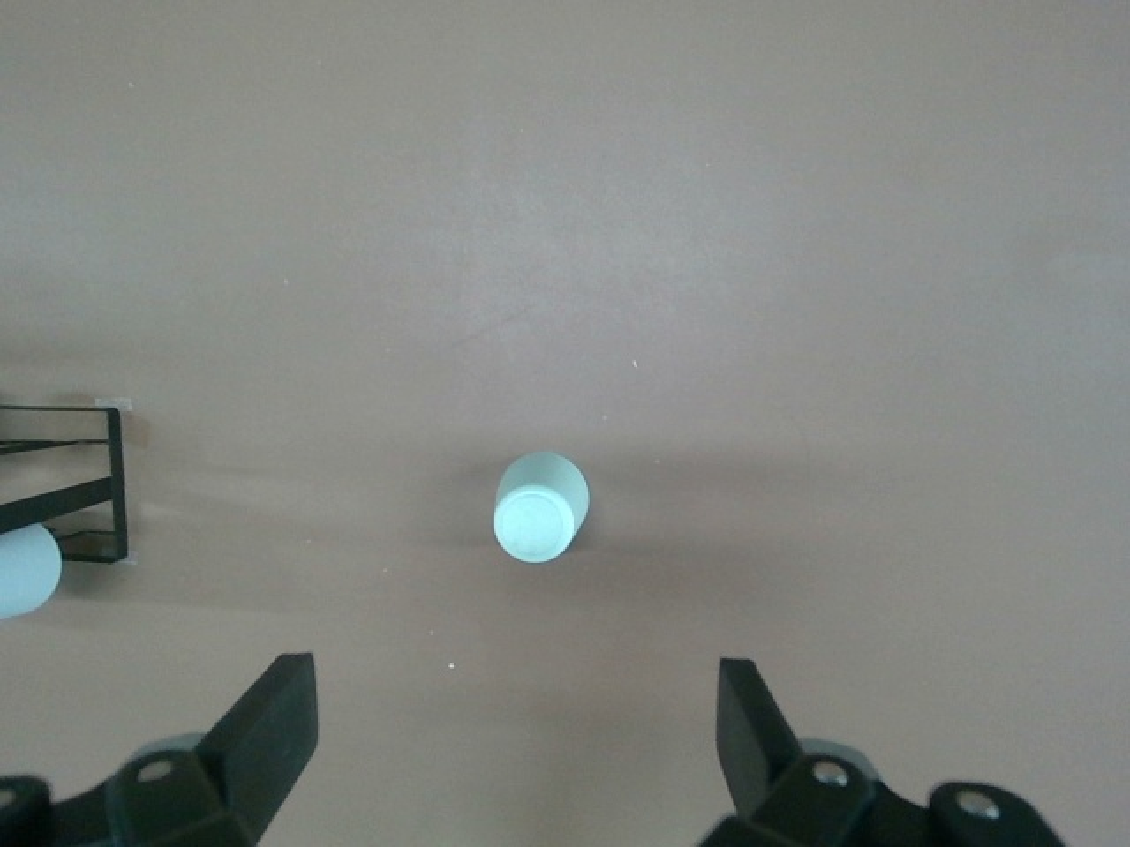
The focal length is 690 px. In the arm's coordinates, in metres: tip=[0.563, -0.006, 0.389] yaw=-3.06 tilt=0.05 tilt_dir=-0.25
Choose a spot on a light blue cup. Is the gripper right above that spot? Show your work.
Light blue cup: at (542, 489)
Spot straight below the gripper: (576, 452)
Error right in the image ≈ -0.020 m
Error up in the image ≈ -0.014 m
Image right, in the arm's axes = (cos(yaw), sin(yaw)) = (cos(-3.06), sin(-3.06)) = (-0.997, -0.082)
Image up, in the arm's axes = (-sin(yaw), cos(yaw)) = (0.082, -0.997)
Move = error right × image right + error up × image up = -0.020 × (-0.997, -0.082) + (-0.014) × (0.082, -0.997) = (0.019, 0.016) m
Target = tip + move = (0.563, -0.006) + (0.019, 0.016) = (0.582, 0.010) m
Length of the move = √(0.019² + 0.016²) = 0.025 m
Lined up (within 0.02 m)? 0.025 ≥ 0.02, so no
